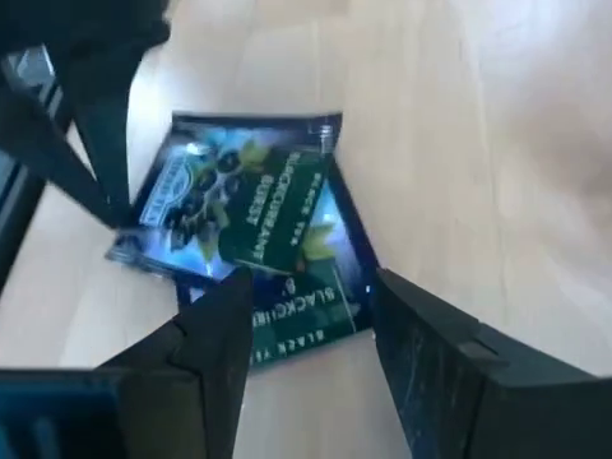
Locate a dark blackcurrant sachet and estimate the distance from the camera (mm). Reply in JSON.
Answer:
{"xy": [236, 223], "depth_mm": 131}

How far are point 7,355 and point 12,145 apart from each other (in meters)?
0.088

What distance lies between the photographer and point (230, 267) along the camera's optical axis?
0.126 m

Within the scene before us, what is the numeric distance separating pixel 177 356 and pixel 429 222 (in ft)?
0.274

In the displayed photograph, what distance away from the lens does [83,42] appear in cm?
10.0

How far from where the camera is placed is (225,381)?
7.8 cm

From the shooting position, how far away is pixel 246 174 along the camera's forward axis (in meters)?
0.140

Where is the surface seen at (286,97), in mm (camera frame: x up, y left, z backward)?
(50, 8, -157)

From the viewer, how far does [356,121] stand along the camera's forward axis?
144 mm

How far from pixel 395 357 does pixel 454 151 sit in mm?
70

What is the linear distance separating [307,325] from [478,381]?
0.059 metres

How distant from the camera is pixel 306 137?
14.2 cm

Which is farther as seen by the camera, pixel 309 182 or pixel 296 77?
pixel 296 77

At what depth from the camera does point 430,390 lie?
78 mm

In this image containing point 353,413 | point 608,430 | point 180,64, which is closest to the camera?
point 608,430

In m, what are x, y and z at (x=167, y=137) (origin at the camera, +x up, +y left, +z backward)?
(0.037, 0.055, -0.161)

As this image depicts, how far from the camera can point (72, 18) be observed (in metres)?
0.094

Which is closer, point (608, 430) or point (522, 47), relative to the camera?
point (608, 430)
